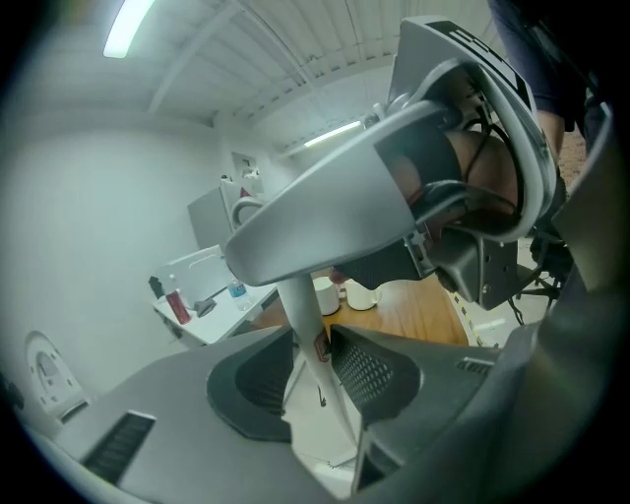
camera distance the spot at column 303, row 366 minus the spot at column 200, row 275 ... 27.4 cm.
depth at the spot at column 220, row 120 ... 150.3 cm.
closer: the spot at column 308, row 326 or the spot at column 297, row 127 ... The spot at column 308, row 326.
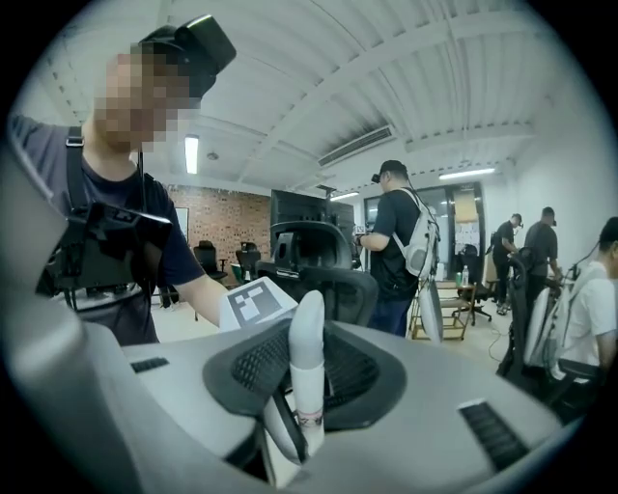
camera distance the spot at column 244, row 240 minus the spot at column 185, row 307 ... 141.5 cm.
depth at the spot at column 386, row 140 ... 165.6 cm.
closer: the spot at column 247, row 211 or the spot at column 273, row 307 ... The spot at column 273, row 307.
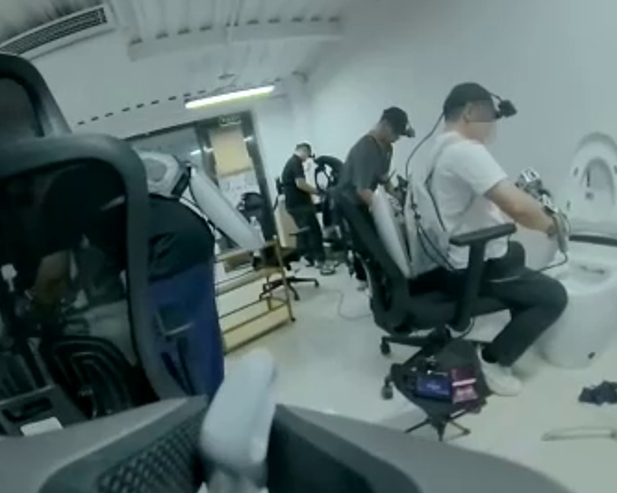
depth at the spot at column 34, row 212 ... 24.2 cm.
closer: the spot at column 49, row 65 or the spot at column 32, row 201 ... The spot at column 32, row 201.
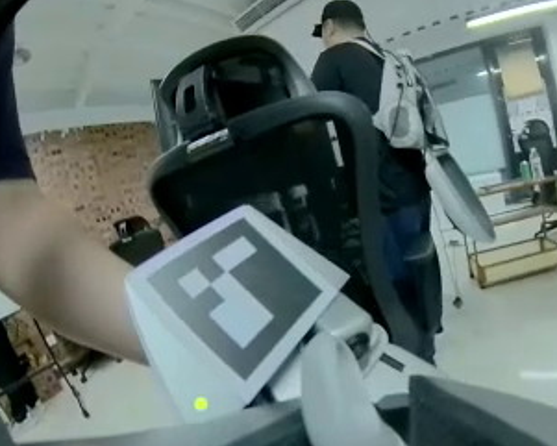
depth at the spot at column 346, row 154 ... 45.8 cm.
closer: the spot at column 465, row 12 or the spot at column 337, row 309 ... The spot at column 337, row 309.
